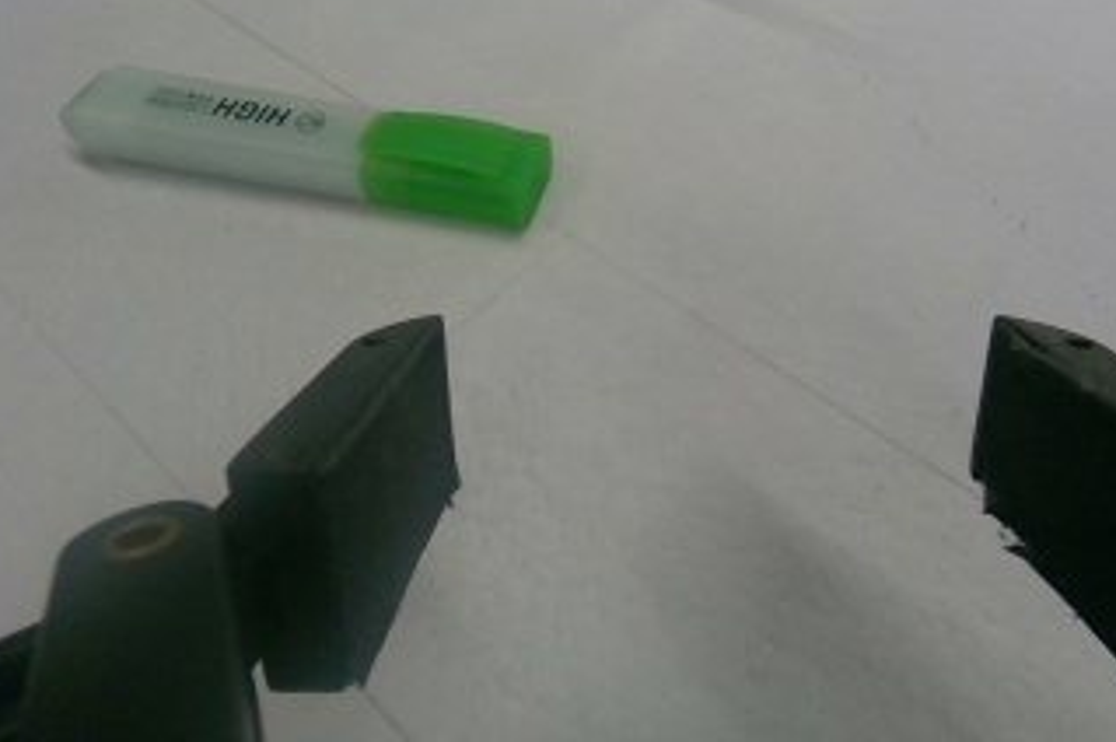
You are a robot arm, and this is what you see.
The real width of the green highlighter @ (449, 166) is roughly 0.023 metres.
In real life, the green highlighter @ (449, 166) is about 0.119 metres long.
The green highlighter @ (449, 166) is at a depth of 0.172 metres.
